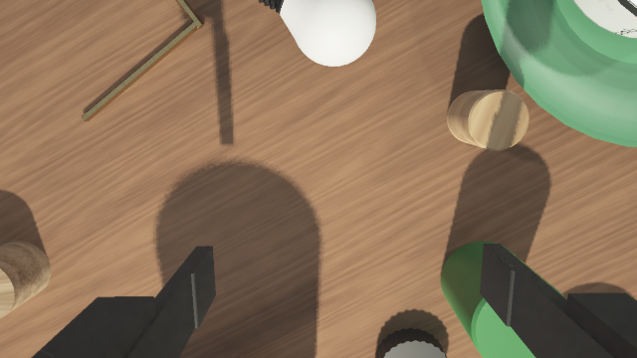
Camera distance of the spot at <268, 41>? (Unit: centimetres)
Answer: ~19.0 cm.
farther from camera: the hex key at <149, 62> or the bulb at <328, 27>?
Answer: The hex key.
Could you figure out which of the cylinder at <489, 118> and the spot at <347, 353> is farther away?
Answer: The spot at <347, 353>.
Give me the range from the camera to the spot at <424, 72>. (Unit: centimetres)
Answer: ~19.2 cm.
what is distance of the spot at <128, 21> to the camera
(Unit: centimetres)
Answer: ~18.9 cm.
